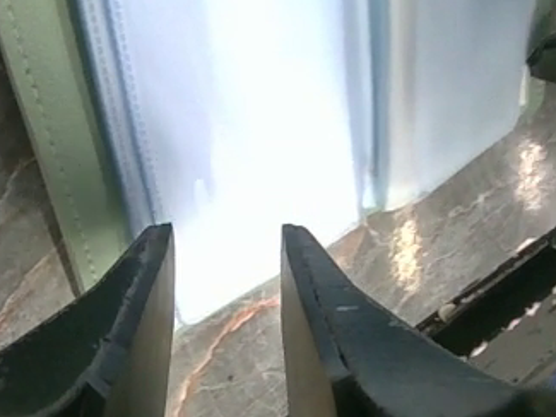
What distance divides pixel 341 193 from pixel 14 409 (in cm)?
13.3

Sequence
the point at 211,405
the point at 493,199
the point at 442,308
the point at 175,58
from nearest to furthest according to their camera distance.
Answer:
the point at 175,58 < the point at 211,405 < the point at 493,199 < the point at 442,308

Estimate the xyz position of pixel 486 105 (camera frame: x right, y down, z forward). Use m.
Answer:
(0.060, -0.030, 0.216)

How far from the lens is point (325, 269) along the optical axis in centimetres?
11.8

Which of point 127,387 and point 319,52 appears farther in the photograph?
point 319,52

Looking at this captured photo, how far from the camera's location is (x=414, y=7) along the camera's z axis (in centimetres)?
17.5

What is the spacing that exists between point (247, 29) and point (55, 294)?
68 mm

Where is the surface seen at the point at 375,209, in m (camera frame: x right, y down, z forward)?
(0.026, 0.000, 0.204)

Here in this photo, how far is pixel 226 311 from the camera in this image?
0.192 m

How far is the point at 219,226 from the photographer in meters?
0.167

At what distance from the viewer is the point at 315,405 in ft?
0.297

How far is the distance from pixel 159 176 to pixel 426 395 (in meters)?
0.090

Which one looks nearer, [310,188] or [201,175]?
[201,175]

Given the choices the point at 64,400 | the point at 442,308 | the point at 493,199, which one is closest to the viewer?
the point at 64,400

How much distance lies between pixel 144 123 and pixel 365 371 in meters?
0.079

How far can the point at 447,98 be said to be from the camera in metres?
0.200

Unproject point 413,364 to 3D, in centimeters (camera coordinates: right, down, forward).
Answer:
(1.5, 1.7, 8.3)

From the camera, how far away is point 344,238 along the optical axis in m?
0.210

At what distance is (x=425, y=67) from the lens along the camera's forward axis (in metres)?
0.188

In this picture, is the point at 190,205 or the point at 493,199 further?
the point at 493,199

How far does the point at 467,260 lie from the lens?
0.260 m

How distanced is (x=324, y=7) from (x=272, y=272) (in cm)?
6.6

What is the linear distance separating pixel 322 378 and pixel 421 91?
0.122 metres
